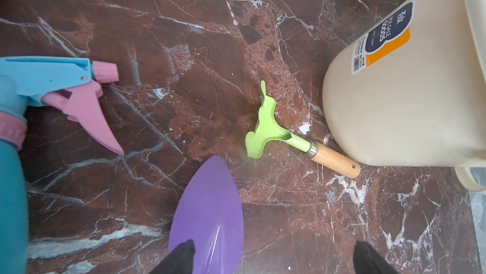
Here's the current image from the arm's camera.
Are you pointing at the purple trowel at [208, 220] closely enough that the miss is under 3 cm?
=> No
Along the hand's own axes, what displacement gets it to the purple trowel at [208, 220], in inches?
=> You'd move 2.1 in left, 1.9 in down and 2.4 in forward.
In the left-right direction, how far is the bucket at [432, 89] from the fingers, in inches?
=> Best guess: 5.2 in right.
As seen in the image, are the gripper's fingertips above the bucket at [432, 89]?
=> No.
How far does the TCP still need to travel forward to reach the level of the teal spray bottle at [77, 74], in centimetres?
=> 8.8 cm ahead.
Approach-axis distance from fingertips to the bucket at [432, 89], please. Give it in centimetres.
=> Around 10.3 cm to go.
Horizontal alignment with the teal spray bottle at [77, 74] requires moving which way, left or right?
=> My answer: left.
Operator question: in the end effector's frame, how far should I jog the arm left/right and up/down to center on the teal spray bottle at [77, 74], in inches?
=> It's 5.6 in left and 2.3 in up.
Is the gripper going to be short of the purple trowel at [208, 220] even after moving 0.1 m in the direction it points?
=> No
